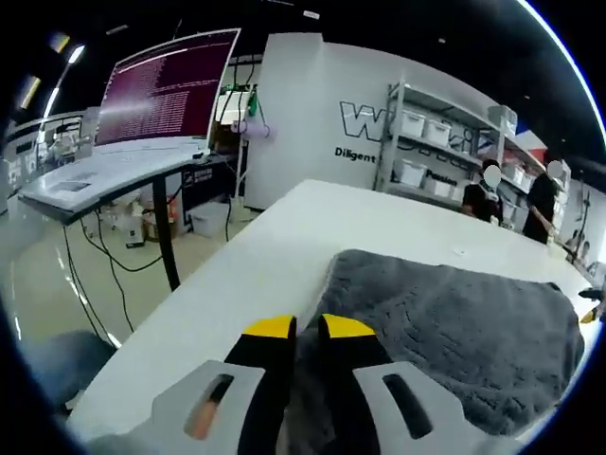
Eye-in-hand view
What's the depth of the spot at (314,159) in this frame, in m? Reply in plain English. The spot at (314,159) is at a depth of 2.495 meters.
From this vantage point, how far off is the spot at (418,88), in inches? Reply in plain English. From the lens, the spot at (418,88) is about 58.1 inches away.
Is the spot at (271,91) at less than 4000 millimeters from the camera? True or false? true
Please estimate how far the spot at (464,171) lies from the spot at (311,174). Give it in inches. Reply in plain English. The real-world distance between the spot at (464,171) and the spot at (311,174) is approximately 90.9 inches.
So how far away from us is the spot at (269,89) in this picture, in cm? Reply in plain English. From the viewpoint of this photo, the spot at (269,89) is 210.4 centimeters away.
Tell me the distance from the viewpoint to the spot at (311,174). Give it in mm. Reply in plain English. The z-distance from the camera to the spot at (311,174) is 2564 millimeters.
